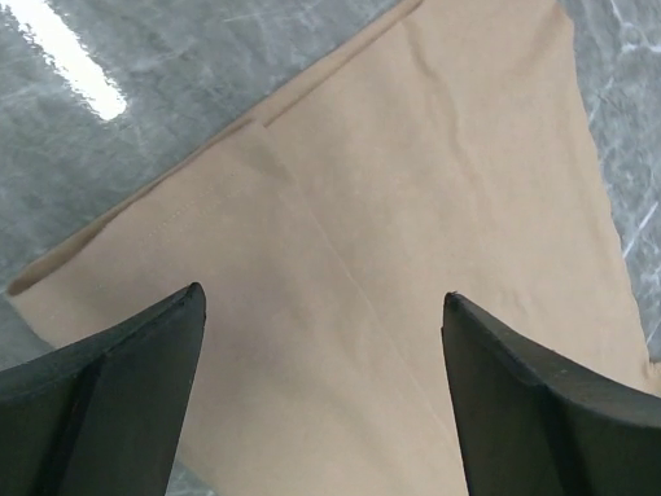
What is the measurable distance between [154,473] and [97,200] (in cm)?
12.4

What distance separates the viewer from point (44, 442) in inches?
2.85

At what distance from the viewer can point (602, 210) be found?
383 millimetres

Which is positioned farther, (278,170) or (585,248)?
(585,248)

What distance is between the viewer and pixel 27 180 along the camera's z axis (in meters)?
0.188

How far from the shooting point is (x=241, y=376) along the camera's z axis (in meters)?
0.250

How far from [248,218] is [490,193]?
16.1 centimetres

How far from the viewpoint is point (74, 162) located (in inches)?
7.65

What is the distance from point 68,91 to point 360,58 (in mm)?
132

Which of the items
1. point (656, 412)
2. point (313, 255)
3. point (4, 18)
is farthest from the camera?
point (313, 255)

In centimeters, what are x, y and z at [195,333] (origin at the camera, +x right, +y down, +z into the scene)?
(-3.7, 2.4, 14.2)

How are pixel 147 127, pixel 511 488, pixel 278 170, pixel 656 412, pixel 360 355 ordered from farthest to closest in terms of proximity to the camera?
1. pixel 360 355
2. pixel 278 170
3. pixel 147 127
4. pixel 511 488
5. pixel 656 412

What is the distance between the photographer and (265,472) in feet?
0.879

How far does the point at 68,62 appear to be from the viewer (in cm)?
18.7

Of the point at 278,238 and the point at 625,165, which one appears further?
the point at 625,165

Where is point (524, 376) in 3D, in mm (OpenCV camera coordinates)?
(33, 22, 86)

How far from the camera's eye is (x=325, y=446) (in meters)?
0.286

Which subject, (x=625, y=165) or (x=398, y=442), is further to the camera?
(x=625, y=165)

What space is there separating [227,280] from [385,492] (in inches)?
7.15

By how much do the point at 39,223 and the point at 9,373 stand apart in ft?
0.406

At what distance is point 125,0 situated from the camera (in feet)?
0.629

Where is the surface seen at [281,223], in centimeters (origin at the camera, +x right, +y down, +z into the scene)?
(-2.3, -1.2, 24.4)
